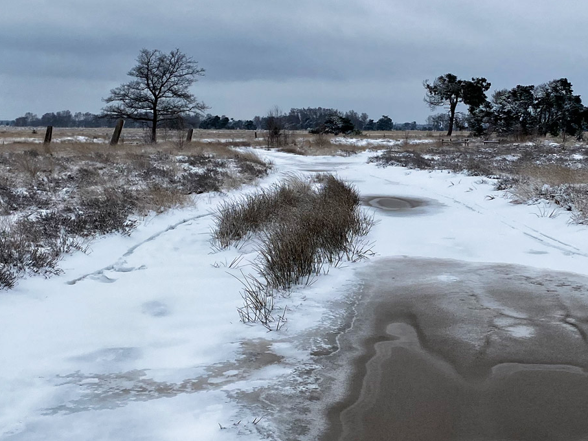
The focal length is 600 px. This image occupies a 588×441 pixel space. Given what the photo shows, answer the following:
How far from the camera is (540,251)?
10.1m

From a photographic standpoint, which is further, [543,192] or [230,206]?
[543,192]

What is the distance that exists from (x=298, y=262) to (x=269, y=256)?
0.50m

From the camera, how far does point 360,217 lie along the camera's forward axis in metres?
12.7

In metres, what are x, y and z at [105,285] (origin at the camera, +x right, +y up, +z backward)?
(-2.44, -0.82, -8.18)

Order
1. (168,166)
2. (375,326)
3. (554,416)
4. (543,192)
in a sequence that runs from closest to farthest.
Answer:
(554,416) < (375,326) < (543,192) < (168,166)

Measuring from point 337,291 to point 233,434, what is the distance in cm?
393

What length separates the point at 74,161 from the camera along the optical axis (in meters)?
23.2

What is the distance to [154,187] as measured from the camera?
648 inches

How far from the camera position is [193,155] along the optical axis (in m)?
27.3

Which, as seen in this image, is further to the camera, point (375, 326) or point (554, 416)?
point (375, 326)

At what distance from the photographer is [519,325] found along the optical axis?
6.45 m

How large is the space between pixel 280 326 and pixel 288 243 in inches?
93.6

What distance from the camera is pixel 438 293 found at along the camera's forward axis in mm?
7809

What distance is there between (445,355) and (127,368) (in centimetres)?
291

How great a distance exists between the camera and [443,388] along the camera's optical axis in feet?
16.4

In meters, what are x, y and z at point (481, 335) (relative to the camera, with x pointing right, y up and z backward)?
(1.97, -1.19, -6.18)

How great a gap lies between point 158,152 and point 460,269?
21.3 metres

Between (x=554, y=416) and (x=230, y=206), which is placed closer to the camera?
(x=554, y=416)

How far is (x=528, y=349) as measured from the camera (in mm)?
5758

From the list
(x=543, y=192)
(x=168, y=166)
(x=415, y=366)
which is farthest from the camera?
(x=168, y=166)

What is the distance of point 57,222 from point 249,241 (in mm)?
3376

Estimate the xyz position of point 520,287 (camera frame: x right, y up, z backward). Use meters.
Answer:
(3.08, -0.89, -7.94)
